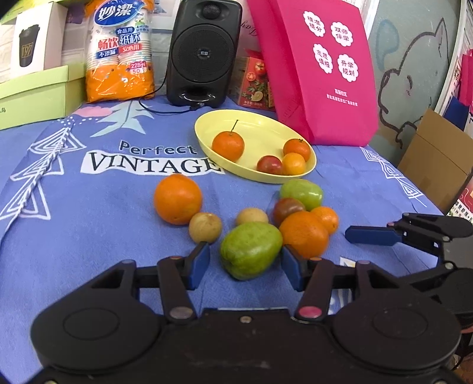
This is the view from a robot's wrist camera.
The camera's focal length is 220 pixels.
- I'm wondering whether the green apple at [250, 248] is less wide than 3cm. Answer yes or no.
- No
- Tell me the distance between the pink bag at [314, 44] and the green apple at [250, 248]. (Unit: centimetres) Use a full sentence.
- The vector from the pink bag at [314, 44] to the green apple at [250, 248] has a length of 43.7cm.
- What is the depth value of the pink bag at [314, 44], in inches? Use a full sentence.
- The pink bag at [314, 44] appears at a camera distance of 14.2in.
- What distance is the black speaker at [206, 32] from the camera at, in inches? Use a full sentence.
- The black speaker at [206, 32] sits 12.4in from the camera.
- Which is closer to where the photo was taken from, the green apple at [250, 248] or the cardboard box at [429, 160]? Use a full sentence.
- In the depth comparison of the green apple at [250, 248] and the cardboard box at [429, 160], the closer one is the green apple.
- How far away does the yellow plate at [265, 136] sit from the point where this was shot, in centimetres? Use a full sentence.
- The distance from the camera to the yellow plate at [265, 136] is 35.7cm.
